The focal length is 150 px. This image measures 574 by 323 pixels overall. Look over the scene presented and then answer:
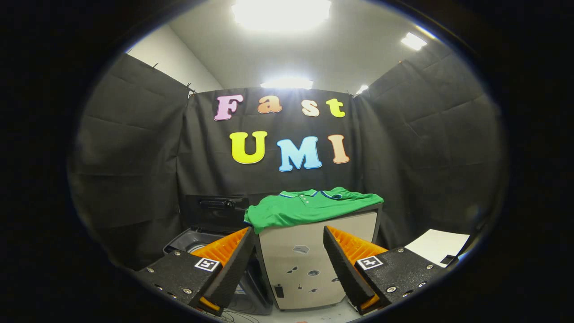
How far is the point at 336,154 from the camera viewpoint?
119.9 cm

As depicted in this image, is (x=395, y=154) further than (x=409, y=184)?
Yes

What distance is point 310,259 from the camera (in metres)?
0.391

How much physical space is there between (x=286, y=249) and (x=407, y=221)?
2.993 feet

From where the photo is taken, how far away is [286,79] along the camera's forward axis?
260.5 cm

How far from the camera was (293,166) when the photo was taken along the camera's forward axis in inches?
46.70

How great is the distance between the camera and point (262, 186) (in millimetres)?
1133

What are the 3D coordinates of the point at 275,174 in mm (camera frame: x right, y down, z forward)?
(-130, 63, 1167)

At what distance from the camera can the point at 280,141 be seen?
122.3 cm

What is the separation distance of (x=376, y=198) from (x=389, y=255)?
385 mm

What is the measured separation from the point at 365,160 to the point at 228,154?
1.147 meters

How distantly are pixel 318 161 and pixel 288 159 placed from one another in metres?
0.250

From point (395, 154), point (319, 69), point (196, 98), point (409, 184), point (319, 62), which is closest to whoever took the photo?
point (409, 184)

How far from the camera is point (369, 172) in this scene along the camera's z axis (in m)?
1.095

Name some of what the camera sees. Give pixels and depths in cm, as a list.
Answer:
- dark washing machine [197,239]: 55.5 cm
- green polo shirt [310,207]: 40.7 cm
- beige cabinet [310,260]: 39.2 cm

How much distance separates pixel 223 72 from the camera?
2.108 metres

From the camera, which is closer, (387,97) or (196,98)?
(387,97)

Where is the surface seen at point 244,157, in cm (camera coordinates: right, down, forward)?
(-38.3, -9.5, 116.0)
